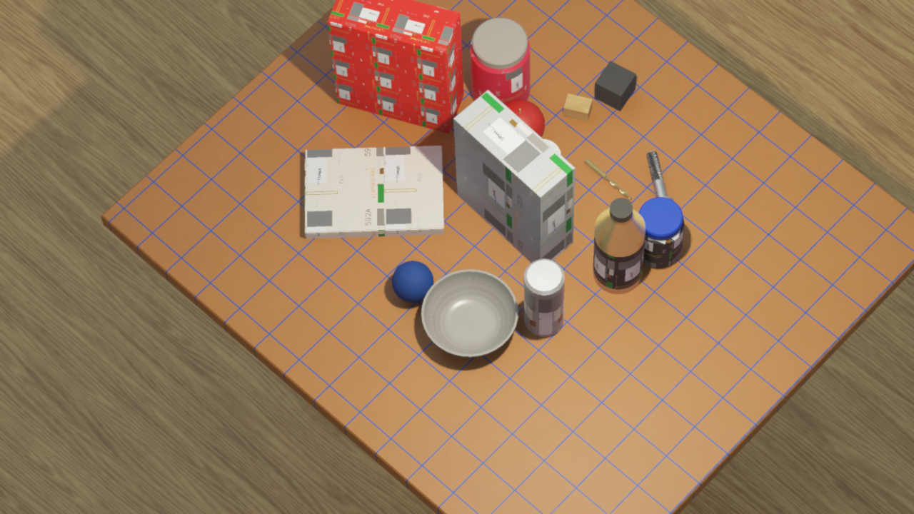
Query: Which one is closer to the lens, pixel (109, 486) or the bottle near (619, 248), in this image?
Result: bottle near (619, 248)
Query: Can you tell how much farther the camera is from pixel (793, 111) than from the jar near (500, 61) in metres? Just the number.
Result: 0.98
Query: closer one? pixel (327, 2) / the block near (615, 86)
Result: block near (615, 86)
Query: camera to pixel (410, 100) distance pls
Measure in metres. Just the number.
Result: 3.88
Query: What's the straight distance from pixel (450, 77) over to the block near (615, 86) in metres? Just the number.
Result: 0.24
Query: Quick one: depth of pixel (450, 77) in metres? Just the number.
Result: 3.82
